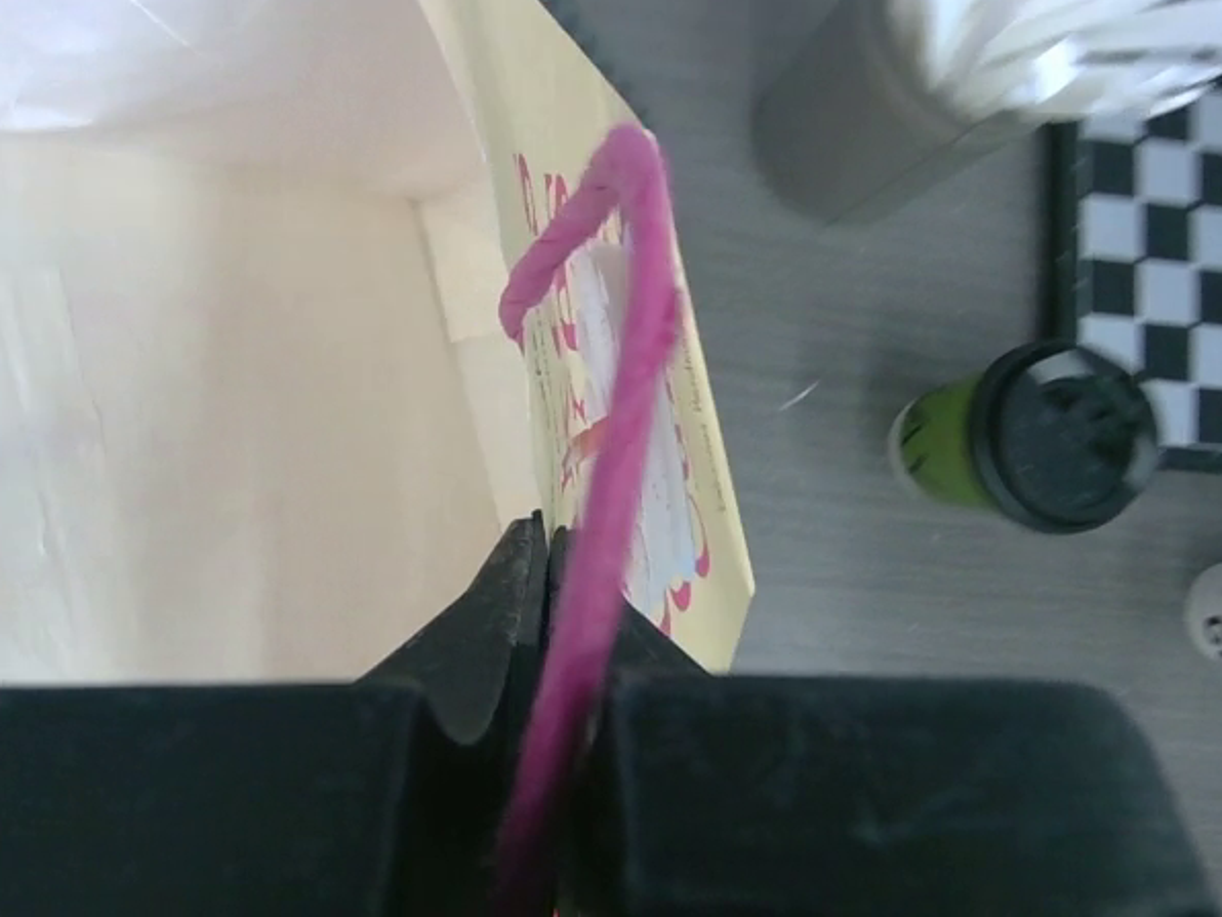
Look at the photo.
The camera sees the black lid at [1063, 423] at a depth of 397 millimetres.
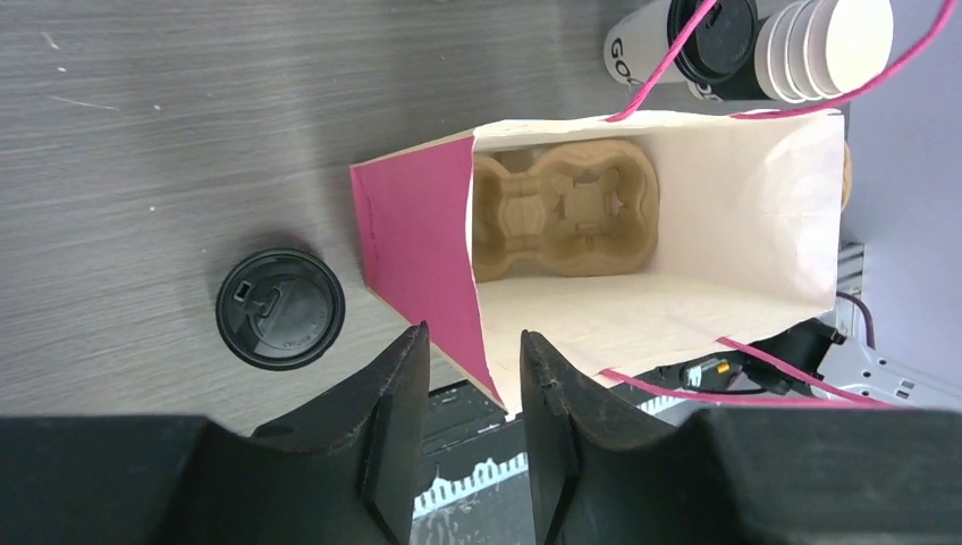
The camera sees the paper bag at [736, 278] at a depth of 321 millimetres.
